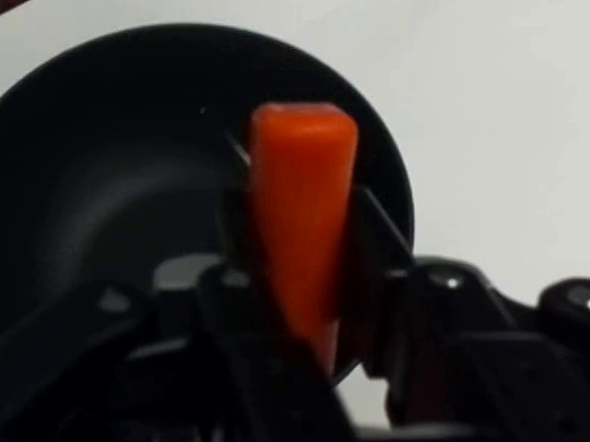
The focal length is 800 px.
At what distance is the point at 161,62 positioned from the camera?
34.9cm

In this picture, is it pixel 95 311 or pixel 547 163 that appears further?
pixel 547 163

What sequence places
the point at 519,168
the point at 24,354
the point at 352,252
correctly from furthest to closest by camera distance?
1. the point at 519,168
2. the point at 352,252
3. the point at 24,354

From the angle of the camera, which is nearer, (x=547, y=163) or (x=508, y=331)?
(x=508, y=331)

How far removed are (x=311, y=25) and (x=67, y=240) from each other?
0.628 ft

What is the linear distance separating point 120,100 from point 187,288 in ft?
0.80

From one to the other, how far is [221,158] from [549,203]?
0.15m

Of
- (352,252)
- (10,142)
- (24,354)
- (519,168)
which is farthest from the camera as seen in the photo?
(519,168)

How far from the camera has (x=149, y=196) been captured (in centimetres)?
37.7

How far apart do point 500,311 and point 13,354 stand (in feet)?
0.23

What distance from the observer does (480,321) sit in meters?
0.12

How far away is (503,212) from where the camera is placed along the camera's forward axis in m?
0.39

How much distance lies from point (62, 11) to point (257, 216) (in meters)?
0.34

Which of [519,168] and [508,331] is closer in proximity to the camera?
[508,331]

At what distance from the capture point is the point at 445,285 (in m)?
0.13

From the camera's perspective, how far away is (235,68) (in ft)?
1.16

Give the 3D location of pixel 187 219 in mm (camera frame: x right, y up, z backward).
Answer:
(-51, 0, -372)

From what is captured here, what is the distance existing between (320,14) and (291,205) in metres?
0.34

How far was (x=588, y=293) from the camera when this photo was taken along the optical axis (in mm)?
130

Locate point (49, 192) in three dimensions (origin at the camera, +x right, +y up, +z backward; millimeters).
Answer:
(-113, 13, -359)

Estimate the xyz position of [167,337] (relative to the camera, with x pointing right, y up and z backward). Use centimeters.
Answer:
(-1.9, -1.8, -12.1)

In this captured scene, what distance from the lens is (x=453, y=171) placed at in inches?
15.99

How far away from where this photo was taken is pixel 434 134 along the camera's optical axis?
41.9 cm
